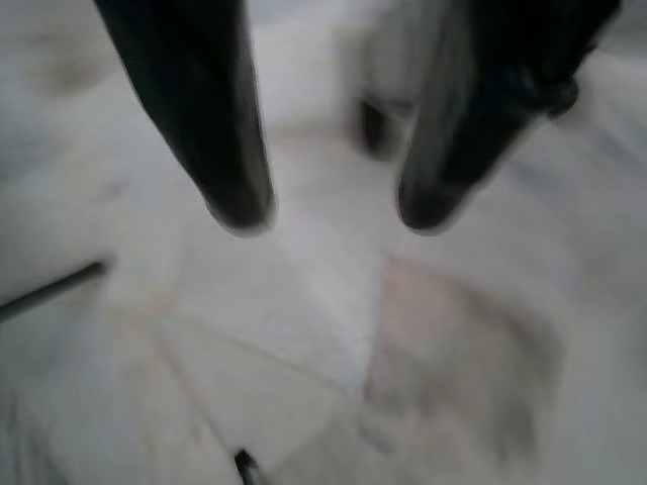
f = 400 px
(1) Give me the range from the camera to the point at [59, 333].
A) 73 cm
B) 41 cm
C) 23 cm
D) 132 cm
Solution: A) 73 cm
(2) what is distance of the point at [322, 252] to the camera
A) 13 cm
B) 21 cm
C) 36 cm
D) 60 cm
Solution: D) 60 cm
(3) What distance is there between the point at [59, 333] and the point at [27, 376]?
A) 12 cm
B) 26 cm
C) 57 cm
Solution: A) 12 cm
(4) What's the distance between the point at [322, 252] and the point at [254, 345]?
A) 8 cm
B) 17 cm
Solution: B) 17 cm
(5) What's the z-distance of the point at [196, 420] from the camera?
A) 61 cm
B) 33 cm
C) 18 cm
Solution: A) 61 cm
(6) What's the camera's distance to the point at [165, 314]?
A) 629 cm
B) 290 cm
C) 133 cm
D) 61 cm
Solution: D) 61 cm
